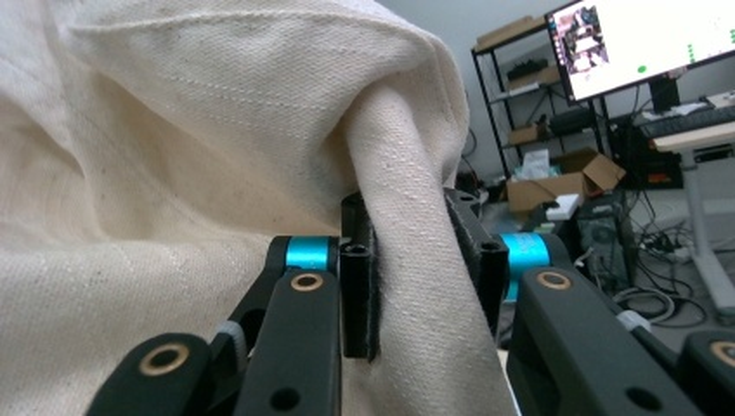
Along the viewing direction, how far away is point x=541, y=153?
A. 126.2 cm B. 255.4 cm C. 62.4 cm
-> B. 255.4 cm
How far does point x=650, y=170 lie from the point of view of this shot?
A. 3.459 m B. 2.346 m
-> B. 2.346 m
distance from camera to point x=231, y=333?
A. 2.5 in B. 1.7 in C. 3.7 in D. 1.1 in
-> A. 2.5 in
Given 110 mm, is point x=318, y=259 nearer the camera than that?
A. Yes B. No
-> A. Yes
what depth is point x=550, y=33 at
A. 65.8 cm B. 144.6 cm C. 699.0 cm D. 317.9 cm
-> B. 144.6 cm
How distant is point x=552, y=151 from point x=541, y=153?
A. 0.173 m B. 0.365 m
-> B. 0.365 m
